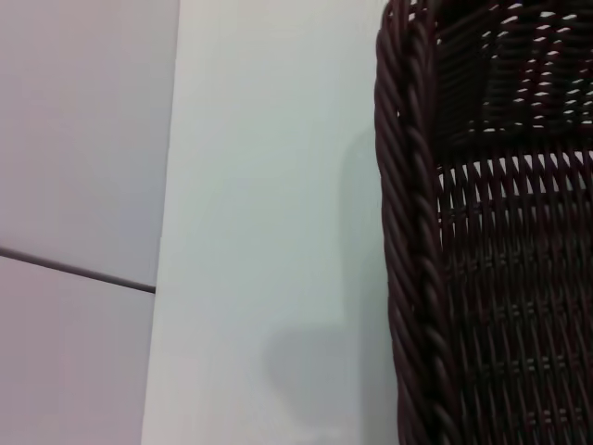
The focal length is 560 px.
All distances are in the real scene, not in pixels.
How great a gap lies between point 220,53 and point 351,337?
0.766ft

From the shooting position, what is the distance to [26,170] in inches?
11.28

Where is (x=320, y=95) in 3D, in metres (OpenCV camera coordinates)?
(0.022, -0.094, 0.412)

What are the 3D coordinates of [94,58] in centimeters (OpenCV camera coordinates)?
(-11.6, -9.9, 33.9)

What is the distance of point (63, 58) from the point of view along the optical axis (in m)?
0.32

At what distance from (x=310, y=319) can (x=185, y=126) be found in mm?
168

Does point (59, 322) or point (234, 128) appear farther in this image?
point (234, 128)

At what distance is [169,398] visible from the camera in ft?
1.18

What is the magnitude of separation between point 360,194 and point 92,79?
0.19 m

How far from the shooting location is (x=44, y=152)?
29.8 centimetres

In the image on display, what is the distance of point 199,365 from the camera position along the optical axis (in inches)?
14.25

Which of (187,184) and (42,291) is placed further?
(187,184)

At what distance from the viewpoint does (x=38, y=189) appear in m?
0.29

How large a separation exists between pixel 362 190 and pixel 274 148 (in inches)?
2.71

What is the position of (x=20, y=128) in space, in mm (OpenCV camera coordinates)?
(-135, -48, 286)

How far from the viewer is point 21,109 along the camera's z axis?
11.30 inches

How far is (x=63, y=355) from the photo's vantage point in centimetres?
29.9

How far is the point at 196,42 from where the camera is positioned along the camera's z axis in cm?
43.6

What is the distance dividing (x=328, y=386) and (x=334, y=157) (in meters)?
0.16

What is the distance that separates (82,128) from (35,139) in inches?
1.44
